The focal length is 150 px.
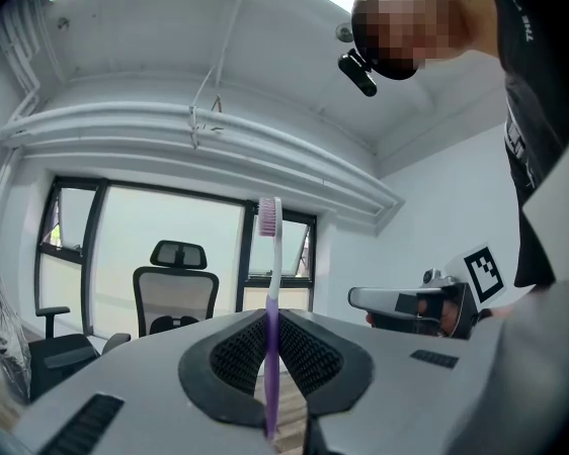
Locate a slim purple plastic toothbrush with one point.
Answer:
(271,281)

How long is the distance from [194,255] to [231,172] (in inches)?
34.69

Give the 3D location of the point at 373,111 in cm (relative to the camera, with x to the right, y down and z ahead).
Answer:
(135.1, -173.8, 184.4)

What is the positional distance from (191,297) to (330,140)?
235.6 centimetres

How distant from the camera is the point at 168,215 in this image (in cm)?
134.9

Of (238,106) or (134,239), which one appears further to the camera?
(238,106)

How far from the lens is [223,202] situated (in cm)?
161.6

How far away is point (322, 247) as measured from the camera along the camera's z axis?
1.85 metres

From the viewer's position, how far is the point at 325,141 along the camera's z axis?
1893mm

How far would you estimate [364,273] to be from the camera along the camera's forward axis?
1926mm

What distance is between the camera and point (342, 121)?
6.905 feet

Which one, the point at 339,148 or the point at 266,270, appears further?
the point at 339,148

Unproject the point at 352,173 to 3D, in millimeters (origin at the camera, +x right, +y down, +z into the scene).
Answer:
(673, -532, 1414)

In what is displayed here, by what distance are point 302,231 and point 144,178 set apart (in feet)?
6.37

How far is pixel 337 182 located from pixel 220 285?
1.68 metres

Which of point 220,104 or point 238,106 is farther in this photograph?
point 238,106

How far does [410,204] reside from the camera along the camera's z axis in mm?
1778

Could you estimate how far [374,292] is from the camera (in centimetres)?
15.3
